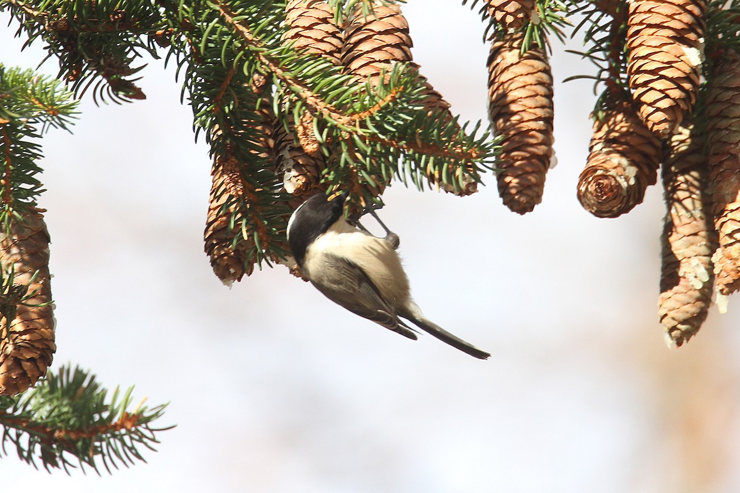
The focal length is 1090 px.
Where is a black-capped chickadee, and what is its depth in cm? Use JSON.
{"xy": [359, 270], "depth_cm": 62.2}
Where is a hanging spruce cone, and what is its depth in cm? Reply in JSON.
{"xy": [687, 238], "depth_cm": 49.5}
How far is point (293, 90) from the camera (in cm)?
46.6
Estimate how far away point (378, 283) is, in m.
0.636
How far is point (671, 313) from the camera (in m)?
0.492
